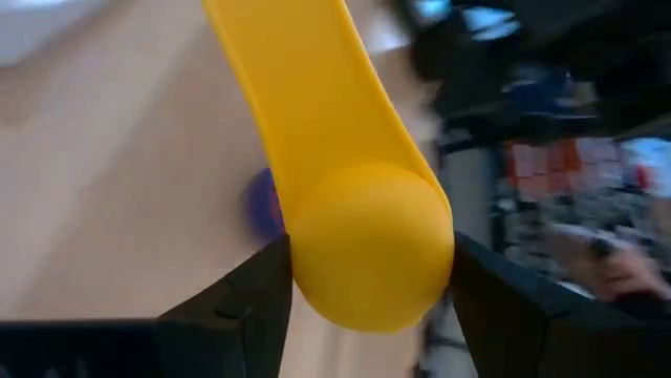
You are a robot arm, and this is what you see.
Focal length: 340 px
In three-dimensional space, how far apart are pixel (280, 329) and pixel (130, 90) (cm)? Return JSON. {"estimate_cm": 22.6}
Given pixel (130, 90) and pixel (74, 210), return the one farther from the camera. Return JSON. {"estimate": "pixel (130, 90)"}
Distance between pixel (244, 103) and pixel (114, 238) please
(Unit: cm) Return JSON. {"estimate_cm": 15.7}
How far is pixel (74, 210) located from pixel (149, 18) (cm)? Return JSON. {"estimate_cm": 15.4}
